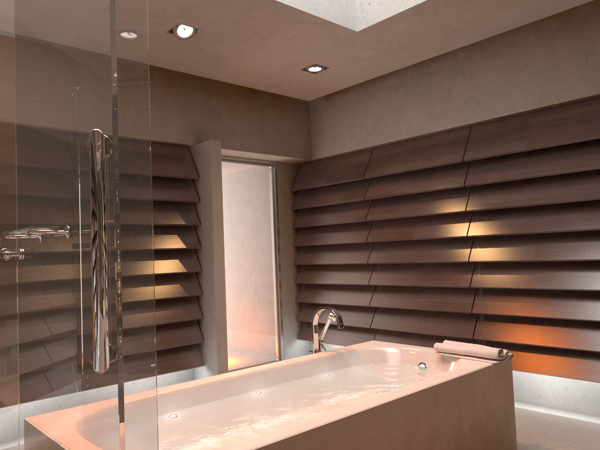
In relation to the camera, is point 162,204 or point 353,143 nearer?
point 162,204

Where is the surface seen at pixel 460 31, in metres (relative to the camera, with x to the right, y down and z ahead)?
(1.07, -1.29, 3.46)

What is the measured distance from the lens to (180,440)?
186 centimetres

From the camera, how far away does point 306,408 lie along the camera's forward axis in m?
2.19

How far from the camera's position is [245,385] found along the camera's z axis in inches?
97.9

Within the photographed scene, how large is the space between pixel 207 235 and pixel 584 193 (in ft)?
8.90

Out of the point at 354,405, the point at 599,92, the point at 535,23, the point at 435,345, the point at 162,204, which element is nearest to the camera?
the point at 354,405

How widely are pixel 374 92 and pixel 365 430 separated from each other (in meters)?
3.42

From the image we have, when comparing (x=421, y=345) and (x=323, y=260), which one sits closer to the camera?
(x=421, y=345)

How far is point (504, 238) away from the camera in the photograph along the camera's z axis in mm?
3757

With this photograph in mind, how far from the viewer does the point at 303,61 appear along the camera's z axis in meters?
3.90

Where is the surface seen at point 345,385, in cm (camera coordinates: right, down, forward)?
(22, 78, 254)

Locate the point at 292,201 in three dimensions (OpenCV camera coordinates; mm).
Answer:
(-76, -240, 5377)

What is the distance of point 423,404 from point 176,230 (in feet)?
8.67

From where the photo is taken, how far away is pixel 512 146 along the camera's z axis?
3649mm

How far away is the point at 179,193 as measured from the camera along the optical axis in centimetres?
416

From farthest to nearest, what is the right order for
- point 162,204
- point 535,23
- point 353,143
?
point 353,143
point 162,204
point 535,23

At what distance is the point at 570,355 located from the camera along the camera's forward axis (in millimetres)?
3405

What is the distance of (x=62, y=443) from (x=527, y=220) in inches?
133

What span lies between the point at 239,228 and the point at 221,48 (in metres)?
1.84

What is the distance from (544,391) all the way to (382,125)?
245cm

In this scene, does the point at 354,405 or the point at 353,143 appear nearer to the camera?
the point at 354,405

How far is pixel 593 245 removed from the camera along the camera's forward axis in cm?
328
